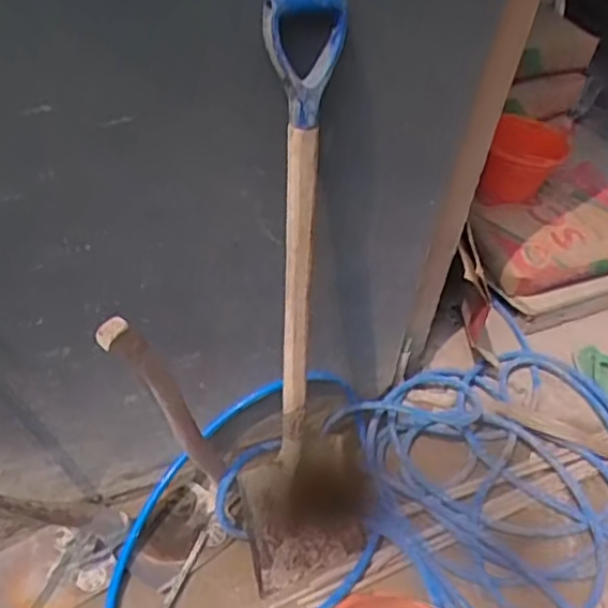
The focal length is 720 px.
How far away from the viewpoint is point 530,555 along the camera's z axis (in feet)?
5.079

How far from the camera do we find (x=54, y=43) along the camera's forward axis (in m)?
0.839

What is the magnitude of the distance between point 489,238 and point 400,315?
0.487m

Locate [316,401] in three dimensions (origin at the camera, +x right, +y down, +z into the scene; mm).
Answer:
(27, 218, 1593)

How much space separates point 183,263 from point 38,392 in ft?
1.123

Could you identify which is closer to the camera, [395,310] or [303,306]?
[303,306]

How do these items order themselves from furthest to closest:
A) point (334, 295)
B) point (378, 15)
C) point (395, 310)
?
point (395, 310) > point (334, 295) > point (378, 15)

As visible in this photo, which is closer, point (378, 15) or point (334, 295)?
point (378, 15)

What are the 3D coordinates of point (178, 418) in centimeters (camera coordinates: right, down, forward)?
(-20.0, 18.2, 114.1)

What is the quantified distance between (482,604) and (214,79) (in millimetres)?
1141

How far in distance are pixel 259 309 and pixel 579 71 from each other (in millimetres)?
1908

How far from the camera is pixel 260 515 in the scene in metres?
1.401

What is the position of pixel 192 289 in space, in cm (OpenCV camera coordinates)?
(-19.1, -2.5, 122.4)

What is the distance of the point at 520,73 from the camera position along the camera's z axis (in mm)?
2028

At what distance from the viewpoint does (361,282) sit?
4.776 ft

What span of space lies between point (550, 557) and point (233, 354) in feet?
2.686

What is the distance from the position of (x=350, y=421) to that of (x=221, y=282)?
23.07 inches

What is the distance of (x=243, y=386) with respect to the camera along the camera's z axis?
1469 millimetres

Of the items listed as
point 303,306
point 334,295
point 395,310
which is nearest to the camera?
point 303,306

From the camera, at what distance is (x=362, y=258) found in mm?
1407

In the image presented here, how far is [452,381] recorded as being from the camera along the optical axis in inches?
72.83

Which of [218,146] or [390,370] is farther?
[390,370]

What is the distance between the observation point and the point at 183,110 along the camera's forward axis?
1.222m
